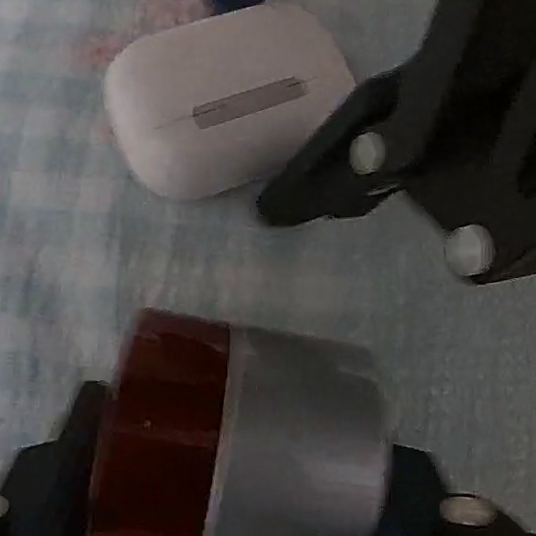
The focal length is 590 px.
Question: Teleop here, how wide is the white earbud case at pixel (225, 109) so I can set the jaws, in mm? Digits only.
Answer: 52

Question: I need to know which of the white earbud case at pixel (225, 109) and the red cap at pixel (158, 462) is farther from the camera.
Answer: white earbud case

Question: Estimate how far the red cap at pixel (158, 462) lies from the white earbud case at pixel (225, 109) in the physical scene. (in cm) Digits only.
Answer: 7.1

